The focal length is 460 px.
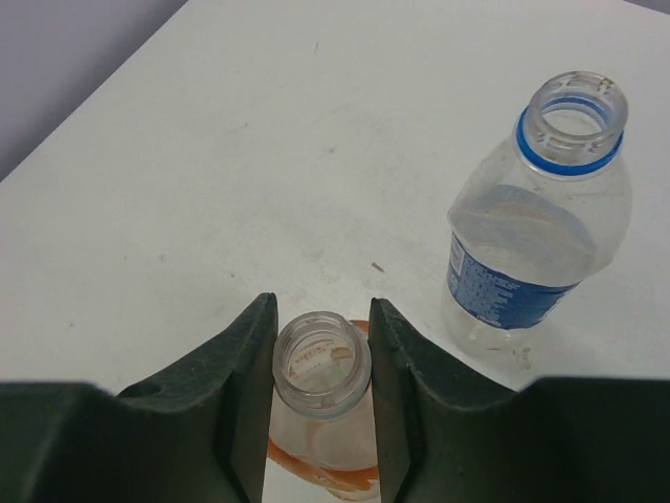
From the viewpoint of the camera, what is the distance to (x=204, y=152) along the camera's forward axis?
447 mm

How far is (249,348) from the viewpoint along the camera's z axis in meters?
0.10

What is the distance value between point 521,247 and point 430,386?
127 mm

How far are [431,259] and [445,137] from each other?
0.386 ft

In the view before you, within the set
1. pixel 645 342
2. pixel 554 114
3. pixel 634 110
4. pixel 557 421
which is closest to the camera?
pixel 557 421

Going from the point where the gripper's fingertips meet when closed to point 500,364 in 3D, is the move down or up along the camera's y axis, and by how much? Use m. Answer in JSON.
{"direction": "down", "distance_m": 0.062}

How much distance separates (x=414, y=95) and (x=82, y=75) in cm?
37.0

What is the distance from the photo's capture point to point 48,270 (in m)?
0.43

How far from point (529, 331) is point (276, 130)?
0.945 feet

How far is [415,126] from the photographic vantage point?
0.42 m

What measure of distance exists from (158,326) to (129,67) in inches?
12.43

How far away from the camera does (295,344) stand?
0.459 feet

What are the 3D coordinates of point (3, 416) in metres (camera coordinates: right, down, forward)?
(-0.024, 0.012, 0.032)

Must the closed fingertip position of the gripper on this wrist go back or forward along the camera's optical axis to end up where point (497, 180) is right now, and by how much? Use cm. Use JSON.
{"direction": "forward", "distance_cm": 1.9}

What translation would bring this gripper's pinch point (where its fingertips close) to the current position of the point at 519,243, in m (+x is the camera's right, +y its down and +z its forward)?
(0.078, -0.021, 0.034)

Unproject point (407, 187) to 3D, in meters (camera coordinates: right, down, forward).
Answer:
(0.063, -0.056, 0.394)

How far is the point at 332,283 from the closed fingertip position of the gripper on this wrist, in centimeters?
22.2

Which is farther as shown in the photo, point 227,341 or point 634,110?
point 634,110

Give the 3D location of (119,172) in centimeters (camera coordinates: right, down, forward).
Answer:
(-21.8, -8.0, 45.7)

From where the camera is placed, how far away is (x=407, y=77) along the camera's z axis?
1.445 feet

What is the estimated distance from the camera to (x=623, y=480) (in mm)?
30

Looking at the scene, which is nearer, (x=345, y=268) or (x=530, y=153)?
(x=530, y=153)

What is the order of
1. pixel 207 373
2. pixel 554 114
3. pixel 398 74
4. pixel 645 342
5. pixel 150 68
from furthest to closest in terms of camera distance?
pixel 150 68
pixel 398 74
pixel 645 342
pixel 554 114
pixel 207 373

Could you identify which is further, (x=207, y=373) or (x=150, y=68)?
(x=150, y=68)

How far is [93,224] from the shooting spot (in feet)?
1.44

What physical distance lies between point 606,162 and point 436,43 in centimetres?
36.1

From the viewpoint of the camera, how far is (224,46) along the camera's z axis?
501 mm
